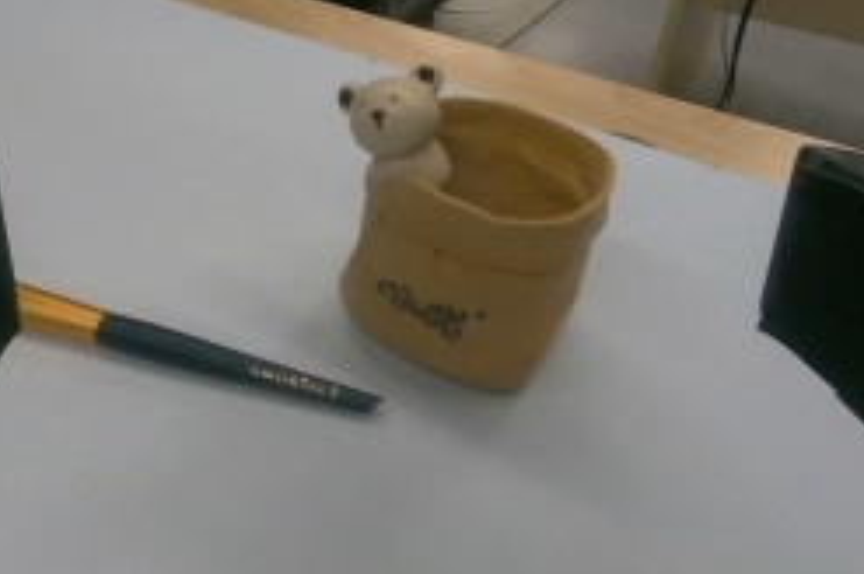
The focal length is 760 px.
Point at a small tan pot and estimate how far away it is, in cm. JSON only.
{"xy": [480, 246], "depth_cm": 22.6}
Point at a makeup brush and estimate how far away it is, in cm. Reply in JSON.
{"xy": [190, 351], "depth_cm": 26.4}
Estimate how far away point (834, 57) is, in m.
2.079
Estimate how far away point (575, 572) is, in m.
0.211
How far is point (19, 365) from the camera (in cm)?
26.9
